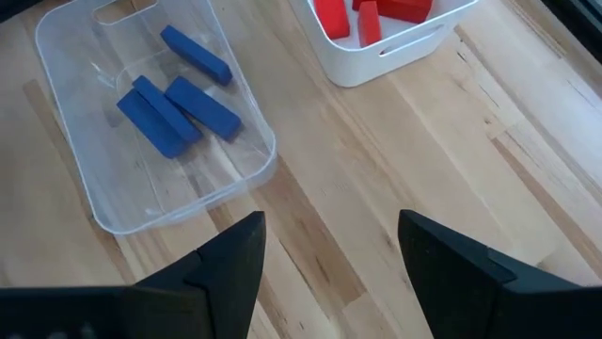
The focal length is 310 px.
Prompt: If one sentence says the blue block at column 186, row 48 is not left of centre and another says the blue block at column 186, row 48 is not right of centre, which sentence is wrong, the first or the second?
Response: the first

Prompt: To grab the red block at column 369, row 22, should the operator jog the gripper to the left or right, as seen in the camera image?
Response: right

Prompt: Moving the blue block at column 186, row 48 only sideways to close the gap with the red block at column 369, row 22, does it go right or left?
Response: right

